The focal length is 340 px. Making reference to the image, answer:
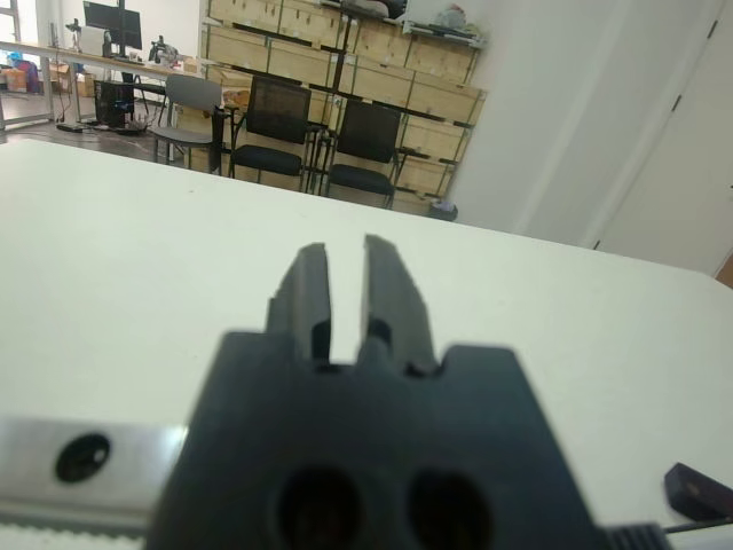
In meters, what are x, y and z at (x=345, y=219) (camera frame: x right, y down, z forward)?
(-0.002, -0.091, 0.535)

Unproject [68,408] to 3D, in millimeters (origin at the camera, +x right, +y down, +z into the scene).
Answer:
(-153, 73, 184)

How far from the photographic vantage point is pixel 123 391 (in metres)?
0.20

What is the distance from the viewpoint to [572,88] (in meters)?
2.08

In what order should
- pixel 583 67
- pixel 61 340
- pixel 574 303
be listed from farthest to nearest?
pixel 583 67, pixel 574 303, pixel 61 340

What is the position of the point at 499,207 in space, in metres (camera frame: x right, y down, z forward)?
(1.100, -0.493, 2.422)

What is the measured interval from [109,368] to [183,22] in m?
3.42

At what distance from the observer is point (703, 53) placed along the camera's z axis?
1751 mm

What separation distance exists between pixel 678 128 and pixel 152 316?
273.1cm

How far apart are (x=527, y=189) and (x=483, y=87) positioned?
758 mm

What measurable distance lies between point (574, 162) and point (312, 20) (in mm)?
1886

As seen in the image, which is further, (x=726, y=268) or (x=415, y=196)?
(x=415, y=196)

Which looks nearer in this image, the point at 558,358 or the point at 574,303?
the point at 558,358

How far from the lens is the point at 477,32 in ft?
7.33

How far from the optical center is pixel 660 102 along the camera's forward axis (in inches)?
75.62

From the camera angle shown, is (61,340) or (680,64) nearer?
(61,340)

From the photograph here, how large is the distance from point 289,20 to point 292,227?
2.21 m

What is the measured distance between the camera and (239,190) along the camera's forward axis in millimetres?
566

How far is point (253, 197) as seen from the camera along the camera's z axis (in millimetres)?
553

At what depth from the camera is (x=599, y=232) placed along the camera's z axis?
7.357 ft

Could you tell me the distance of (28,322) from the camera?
22.8 cm

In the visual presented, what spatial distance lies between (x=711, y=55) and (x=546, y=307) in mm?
2503

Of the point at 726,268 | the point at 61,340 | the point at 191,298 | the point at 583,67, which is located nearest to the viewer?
the point at 61,340
